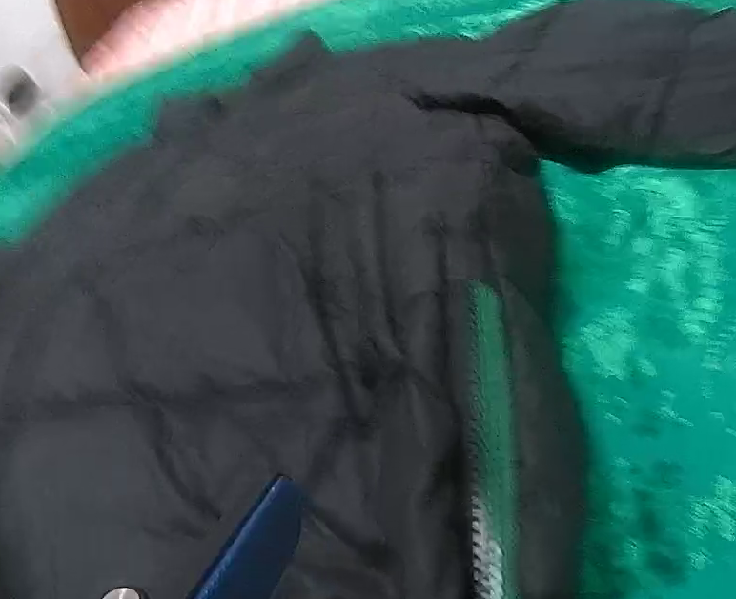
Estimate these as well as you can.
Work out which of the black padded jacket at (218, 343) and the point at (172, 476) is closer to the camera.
The point at (172, 476)

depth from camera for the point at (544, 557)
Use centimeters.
14.0 centimeters

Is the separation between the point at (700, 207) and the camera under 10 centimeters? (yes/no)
No

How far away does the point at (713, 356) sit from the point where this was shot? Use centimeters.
18.4 centimeters

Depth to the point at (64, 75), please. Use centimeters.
203.8 centimeters

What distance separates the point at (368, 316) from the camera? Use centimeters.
21.8 centimeters

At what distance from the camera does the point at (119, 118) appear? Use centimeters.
92.4 centimeters

